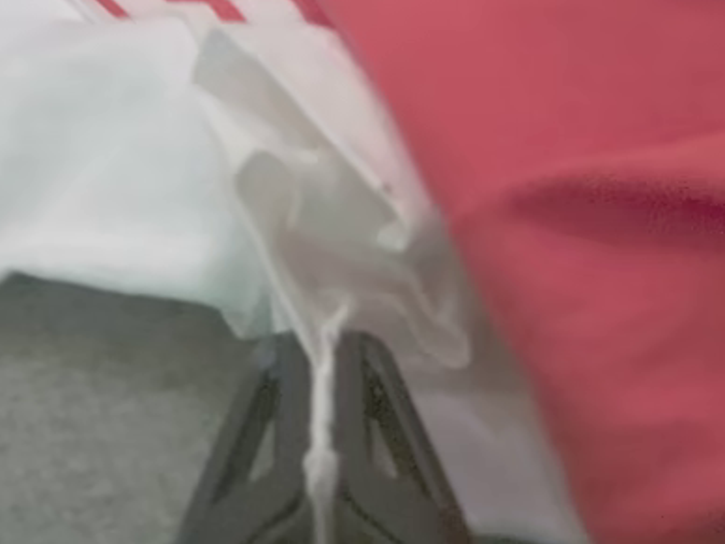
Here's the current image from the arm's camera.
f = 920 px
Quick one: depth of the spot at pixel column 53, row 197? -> About 13.0 centimetres
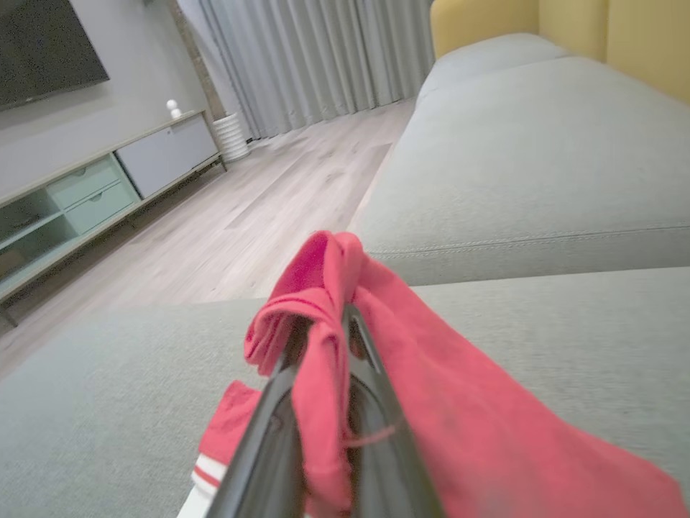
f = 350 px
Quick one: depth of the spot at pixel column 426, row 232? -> About 48.7 centimetres
